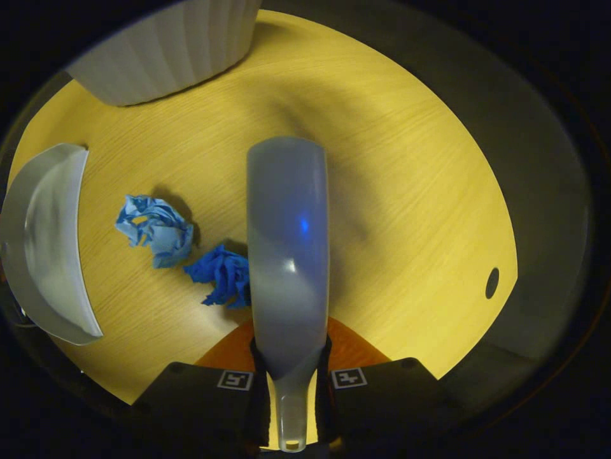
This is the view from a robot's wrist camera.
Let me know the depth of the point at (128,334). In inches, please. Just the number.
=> 3.7
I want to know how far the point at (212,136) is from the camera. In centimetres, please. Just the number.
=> 11.4
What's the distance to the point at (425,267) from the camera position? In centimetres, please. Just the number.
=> 14.8
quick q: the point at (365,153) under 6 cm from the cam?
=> nope
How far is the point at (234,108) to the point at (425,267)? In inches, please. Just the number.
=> 7.7
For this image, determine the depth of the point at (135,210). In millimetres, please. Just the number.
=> 90
